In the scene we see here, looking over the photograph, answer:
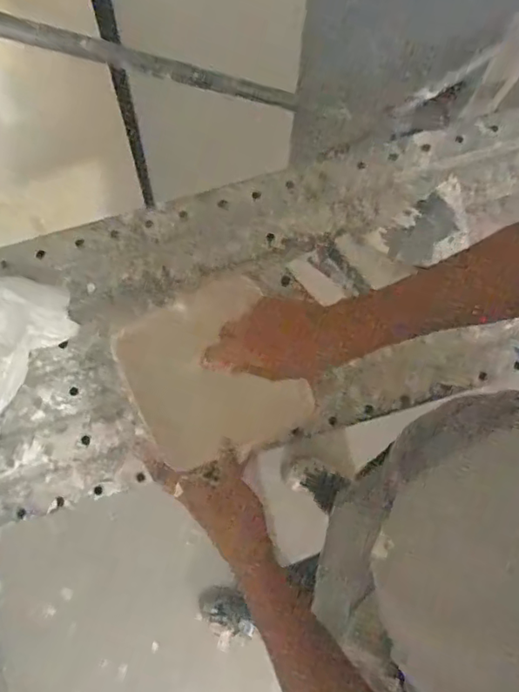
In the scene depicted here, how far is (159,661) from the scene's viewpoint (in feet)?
4.526

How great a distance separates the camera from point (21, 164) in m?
0.931

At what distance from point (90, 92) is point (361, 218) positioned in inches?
18.13

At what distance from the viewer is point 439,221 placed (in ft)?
2.626

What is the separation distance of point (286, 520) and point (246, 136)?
852 millimetres

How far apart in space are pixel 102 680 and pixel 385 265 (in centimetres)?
122.4

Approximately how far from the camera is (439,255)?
788mm

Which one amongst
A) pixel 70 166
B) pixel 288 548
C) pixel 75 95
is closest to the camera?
pixel 75 95

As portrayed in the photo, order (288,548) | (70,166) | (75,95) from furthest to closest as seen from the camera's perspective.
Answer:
(288,548) → (70,166) → (75,95)

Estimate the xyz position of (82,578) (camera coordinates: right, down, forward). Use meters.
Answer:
(-0.485, 0.636, 1.424)

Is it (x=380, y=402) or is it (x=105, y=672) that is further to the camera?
(x=105, y=672)

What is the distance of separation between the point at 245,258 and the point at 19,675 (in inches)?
45.20

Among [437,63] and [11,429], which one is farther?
[437,63]

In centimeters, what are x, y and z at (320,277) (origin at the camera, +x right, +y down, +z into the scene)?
(8.0, -9.0, 77.0)

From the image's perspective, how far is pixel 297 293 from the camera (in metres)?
0.766

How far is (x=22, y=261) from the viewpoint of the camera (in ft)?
2.477

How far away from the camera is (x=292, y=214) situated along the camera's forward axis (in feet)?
2.616

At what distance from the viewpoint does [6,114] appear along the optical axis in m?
0.860

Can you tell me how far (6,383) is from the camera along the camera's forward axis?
2.187ft

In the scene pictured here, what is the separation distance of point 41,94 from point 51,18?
0.154m

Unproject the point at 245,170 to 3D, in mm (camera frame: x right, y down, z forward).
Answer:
(-29, -311, 1034)

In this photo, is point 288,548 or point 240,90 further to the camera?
point 288,548

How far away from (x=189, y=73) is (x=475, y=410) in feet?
1.526
